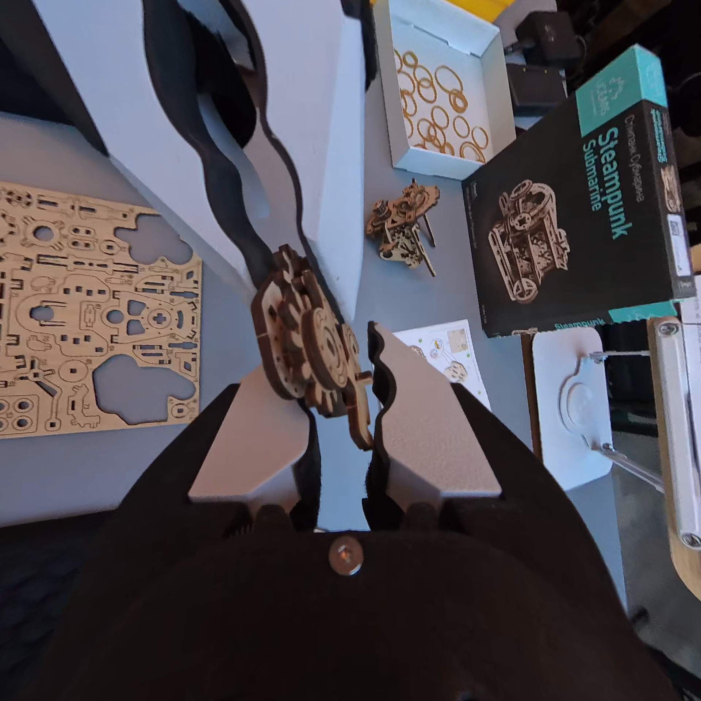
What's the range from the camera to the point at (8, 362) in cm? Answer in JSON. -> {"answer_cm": 18.7}
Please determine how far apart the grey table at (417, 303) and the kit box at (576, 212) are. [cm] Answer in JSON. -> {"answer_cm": 15.7}
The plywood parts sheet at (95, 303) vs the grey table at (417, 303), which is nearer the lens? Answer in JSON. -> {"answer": "plywood parts sheet"}
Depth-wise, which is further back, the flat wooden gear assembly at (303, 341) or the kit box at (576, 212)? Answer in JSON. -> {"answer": "kit box"}
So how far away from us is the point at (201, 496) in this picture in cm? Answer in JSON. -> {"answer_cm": 6.3}
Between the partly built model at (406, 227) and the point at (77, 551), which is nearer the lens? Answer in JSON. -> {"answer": "point at (77, 551)"}
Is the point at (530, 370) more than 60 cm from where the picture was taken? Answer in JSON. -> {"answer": false}
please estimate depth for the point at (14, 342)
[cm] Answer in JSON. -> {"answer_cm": 18.9}
